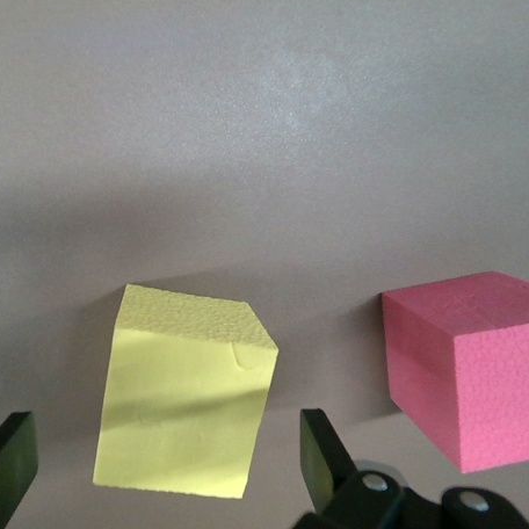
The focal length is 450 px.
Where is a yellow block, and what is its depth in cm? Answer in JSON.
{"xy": [191, 363], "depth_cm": 16.1}
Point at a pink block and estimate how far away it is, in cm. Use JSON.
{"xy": [478, 342], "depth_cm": 16.7}
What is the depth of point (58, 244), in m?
0.206
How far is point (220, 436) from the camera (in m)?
0.167
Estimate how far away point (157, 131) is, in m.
0.199
